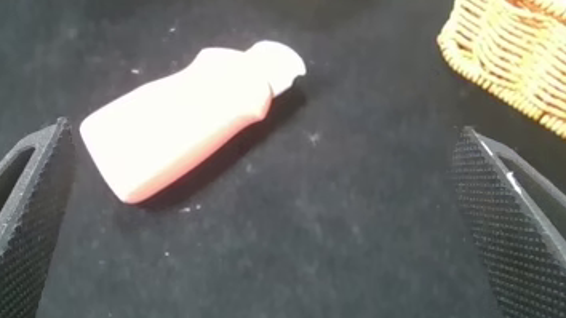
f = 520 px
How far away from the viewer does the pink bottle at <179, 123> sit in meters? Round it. 0.25
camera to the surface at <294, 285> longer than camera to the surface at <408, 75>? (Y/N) N.
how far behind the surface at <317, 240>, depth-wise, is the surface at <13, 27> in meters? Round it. 0.09
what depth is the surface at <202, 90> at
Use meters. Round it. 0.26
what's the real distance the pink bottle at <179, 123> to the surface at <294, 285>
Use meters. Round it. 0.09
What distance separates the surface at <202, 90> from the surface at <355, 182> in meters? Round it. 0.09
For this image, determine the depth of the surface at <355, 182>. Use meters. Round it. 0.26
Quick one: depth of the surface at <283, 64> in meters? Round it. 0.27
